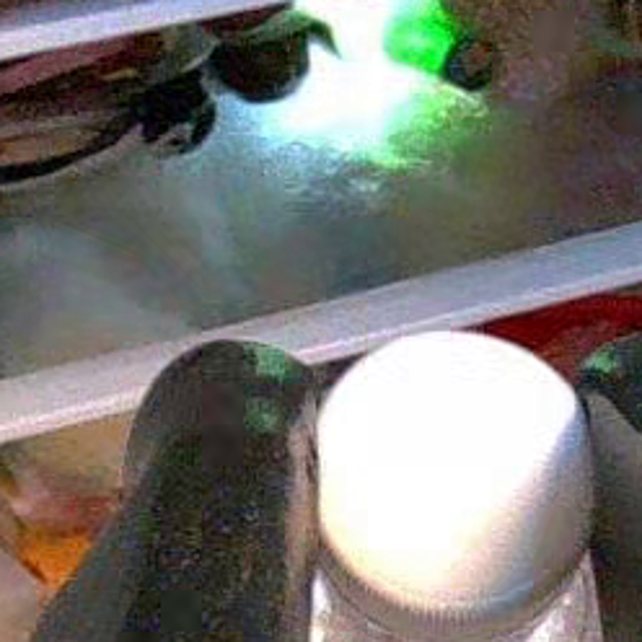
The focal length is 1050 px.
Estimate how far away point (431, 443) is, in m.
0.09
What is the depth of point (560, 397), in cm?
9.3
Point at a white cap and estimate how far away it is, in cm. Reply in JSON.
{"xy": [451, 438], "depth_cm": 9.0}
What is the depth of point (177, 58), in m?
0.57
